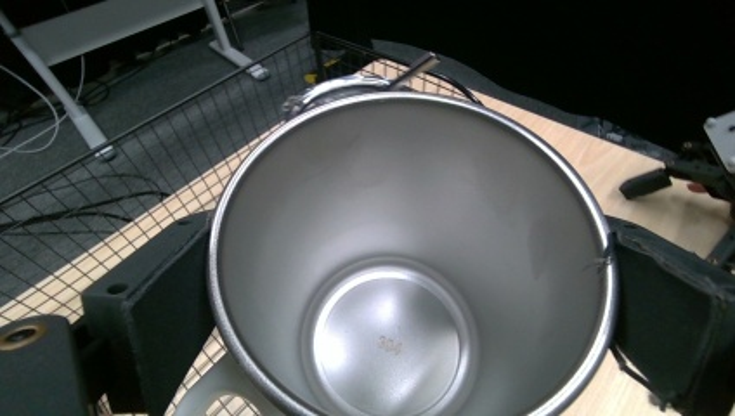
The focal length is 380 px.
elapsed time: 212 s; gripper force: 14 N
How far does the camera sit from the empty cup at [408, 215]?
0.120 m.

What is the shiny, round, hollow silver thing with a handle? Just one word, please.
Mug

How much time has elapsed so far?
So far, 212 seconds have elapsed.

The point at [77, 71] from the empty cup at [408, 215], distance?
2.187 m.

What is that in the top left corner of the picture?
It's the light grey metal frame and legs of a piece of furniture, probably a desk.

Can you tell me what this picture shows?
A robot gripper's two black fingers hold an empty stainless steel cup above a light wooden table, with wire mesh and a dark carpeted floor behind it.

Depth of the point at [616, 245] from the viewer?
0.078 m.

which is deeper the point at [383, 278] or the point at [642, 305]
The point at [383, 278].

